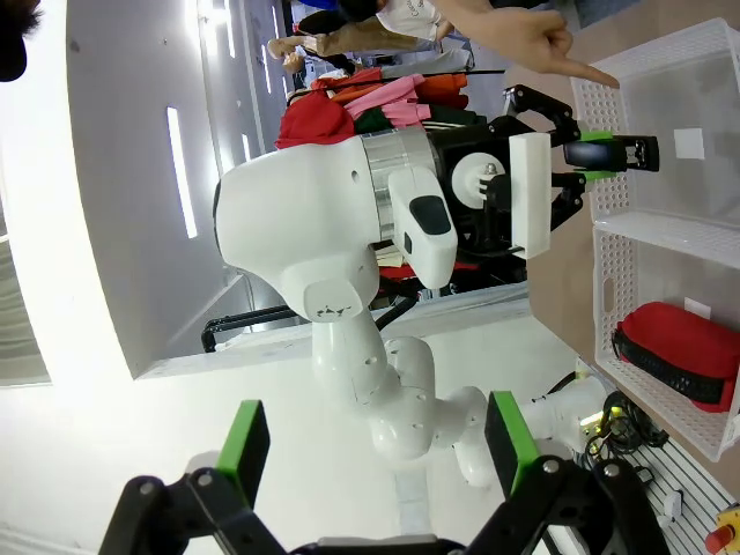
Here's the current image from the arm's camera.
Judging by depth only, is the surface at [516, 300] nearer to the viewer than the surface at [680, 339]?
Answer: no
Judging by depth only, is the surface at [496, 193] nearer to the viewer than the surface at [54, 120]?
Answer: yes
Judging by depth only, is the surface at [434, 117] nearer to the viewer than the surface at [352, 441]?
Answer: yes
Can you tell how far the surface at [250, 390] is from the camera?
Answer: 1.92 m
